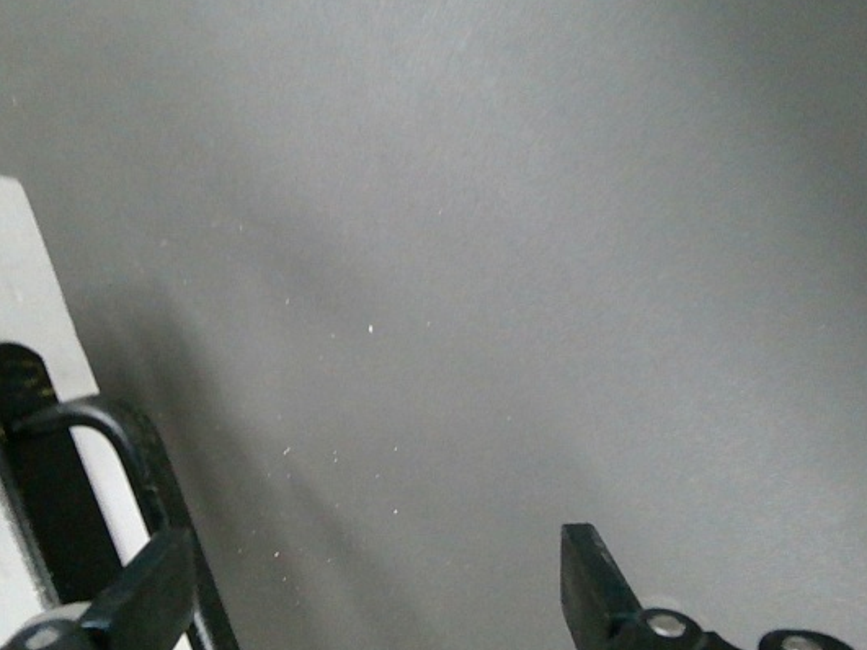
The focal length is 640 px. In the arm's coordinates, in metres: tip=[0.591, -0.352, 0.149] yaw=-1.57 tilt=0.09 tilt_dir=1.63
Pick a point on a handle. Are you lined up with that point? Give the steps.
Handle: pixel (136, 471)
Going straight down, the gripper lands at: (427, 421)
Error right in the picture ≈ -0.084 m
Error up in the picture ≈ 0.014 m (measured in the arm's xy plane; from this camera angle, the point appears below the landing spot)
Picture right, in the arm's axes = (cos(yaw), sin(yaw)) = (cos(-1.57), sin(-1.57)) = (0.001, -1.000)
Picture up, in the arm's axes = (-sin(yaw), cos(yaw)) = (1.000, 0.001)
Move = error right · picture right + error up · picture up = -0.084 · (0.001, -1.000) + 0.014 · (1.000, 0.001) = (0.014, 0.084) m
New position = tip + move = (0.591, -0.352) + (0.014, 0.084) = (0.605, -0.268) m
Length of the move = √(0.014² + 0.084²) = 0.085 m
Lined up (within 0.02 m)? 0.085 ≥ 0.02, so no
